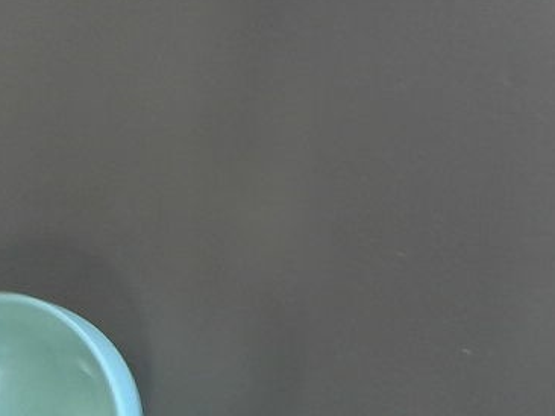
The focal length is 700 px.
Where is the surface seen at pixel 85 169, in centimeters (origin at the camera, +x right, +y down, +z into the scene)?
(-10.7, -2.2, 40.4)

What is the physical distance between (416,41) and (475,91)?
41mm

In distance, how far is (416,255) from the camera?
0.348 m

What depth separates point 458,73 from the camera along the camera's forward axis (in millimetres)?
350

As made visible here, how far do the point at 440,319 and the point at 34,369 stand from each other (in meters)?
0.220

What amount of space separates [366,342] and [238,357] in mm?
67

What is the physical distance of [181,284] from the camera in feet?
1.249

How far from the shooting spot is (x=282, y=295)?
36.5 centimetres

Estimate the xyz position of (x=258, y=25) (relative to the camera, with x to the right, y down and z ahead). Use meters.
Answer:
(-0.010, -0.100, 0.383)

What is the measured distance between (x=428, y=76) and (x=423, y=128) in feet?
0.089

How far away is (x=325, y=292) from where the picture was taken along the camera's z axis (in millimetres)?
359

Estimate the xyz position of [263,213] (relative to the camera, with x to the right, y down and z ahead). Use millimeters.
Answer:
(-7, 3, 372)

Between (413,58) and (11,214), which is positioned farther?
(11,214)

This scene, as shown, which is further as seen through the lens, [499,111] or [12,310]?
[12,310]

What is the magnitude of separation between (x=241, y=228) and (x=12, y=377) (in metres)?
0.151

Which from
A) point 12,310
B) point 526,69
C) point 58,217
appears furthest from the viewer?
point 58,217

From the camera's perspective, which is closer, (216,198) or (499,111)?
(499,111)

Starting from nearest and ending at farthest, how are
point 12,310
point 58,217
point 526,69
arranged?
point 526,69
point 12,310
point 58,217

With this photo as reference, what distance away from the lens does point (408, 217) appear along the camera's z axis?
1.150 ft

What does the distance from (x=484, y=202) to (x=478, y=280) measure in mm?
38

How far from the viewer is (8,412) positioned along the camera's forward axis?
1.304 ft

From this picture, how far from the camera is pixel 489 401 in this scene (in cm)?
33.2

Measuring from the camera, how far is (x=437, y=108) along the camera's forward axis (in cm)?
35.1
